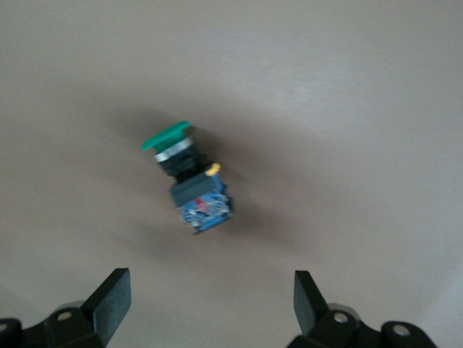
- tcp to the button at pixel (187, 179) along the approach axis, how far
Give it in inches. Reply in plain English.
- Approx. 1.7 inches.
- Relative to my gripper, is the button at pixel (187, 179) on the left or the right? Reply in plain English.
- My answer: left.
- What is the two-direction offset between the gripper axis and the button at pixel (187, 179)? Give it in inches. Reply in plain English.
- Move 0.9 inches left and 2.1 inches up.
